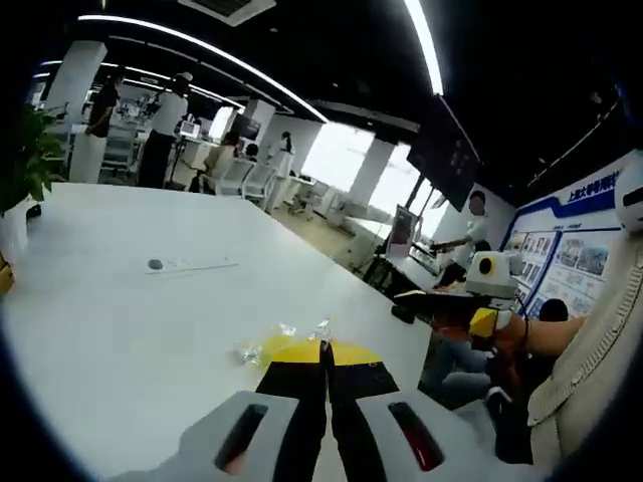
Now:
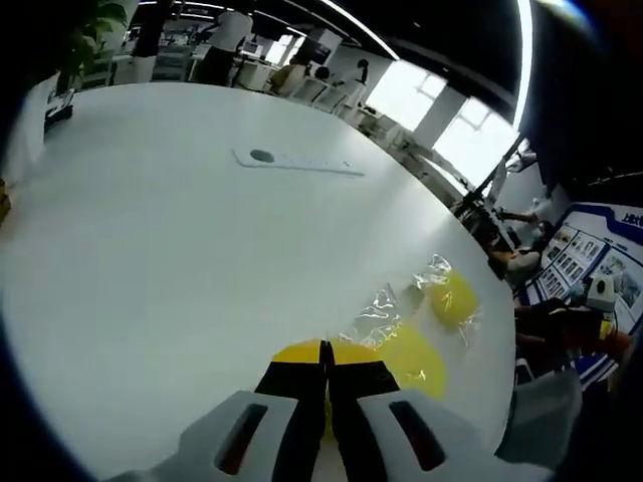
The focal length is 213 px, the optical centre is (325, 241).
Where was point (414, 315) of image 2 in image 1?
[237, 368]
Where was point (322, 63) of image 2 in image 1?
[253, 139]
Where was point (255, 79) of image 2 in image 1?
[197, 158]
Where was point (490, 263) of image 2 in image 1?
[395, 311]
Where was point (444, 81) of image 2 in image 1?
[372, 135]
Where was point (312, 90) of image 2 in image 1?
[241, 171]
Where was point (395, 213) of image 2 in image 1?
[256, 293]
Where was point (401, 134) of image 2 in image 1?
[336, 196]
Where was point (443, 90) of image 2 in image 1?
[372, 144]
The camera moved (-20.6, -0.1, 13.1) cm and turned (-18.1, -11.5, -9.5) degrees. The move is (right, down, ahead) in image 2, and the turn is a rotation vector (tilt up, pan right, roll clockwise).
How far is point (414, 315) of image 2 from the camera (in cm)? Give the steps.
Same point in image 1: (237, 368)
Lens distortion: too large to triangulate
Estimated depth: about 21.9 cm
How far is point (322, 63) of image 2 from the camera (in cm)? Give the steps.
Same point in image 1: (253, 139)
Lens distortion: too large to triangulate
Estimated depth: about 263.5 cm
